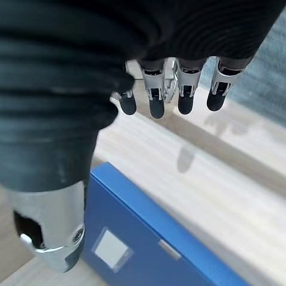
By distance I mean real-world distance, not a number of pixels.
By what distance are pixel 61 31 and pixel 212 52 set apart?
0.070 meters

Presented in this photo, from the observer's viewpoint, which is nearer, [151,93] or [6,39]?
[6,39]

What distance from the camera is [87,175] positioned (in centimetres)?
6.9

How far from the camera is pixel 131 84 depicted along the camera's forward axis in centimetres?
6.8

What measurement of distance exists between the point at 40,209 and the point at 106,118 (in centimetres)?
3.7

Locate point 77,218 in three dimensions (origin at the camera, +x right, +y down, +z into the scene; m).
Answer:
(-0.026, 0.030, 0.075)

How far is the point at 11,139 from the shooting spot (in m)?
0.051

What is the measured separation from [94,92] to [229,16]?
0.053 m

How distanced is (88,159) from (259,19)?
0.258ft

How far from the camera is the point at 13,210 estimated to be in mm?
64

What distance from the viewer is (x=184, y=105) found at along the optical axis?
182 mm

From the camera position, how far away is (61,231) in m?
0.071

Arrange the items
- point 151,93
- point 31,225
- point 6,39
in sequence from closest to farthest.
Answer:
point 6,39, point 31,225, point 151,93

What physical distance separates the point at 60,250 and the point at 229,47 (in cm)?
11.3

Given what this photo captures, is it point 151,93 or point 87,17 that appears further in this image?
point 151,93

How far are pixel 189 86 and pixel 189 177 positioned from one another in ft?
0.405

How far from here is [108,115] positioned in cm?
6.2

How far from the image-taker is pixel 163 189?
23.3cm

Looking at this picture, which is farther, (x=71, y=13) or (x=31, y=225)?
(x=31, y=225)

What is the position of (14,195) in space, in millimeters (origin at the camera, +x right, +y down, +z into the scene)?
(-39, 16, 58)

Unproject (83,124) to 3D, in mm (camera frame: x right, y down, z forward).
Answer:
(-17, -5, 56)

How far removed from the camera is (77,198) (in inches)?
2.69

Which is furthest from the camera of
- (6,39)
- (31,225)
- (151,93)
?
(151,93)
